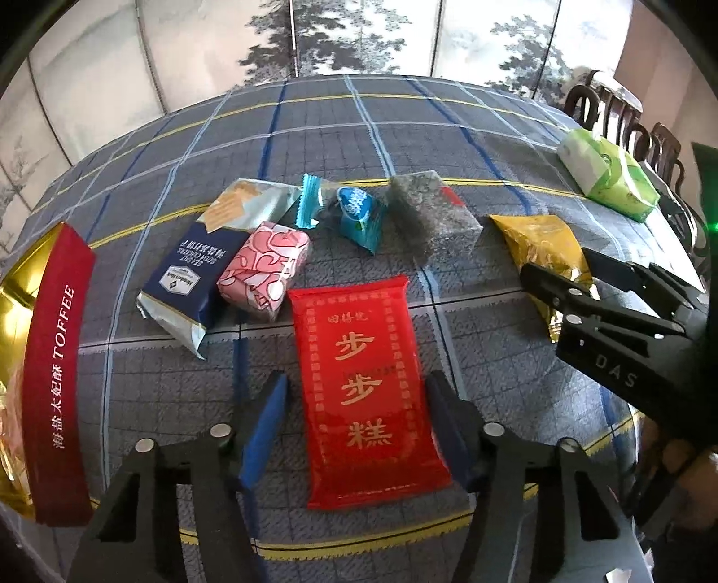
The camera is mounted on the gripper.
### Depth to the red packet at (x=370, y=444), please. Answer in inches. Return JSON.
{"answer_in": 3.9}

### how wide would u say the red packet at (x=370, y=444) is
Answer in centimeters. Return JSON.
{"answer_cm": 4.9}

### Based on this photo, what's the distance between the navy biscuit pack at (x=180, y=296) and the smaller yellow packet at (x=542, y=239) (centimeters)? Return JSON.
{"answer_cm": 22.1}

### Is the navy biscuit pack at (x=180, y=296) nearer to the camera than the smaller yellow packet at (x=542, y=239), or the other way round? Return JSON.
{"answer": "navy biscuit pack"}

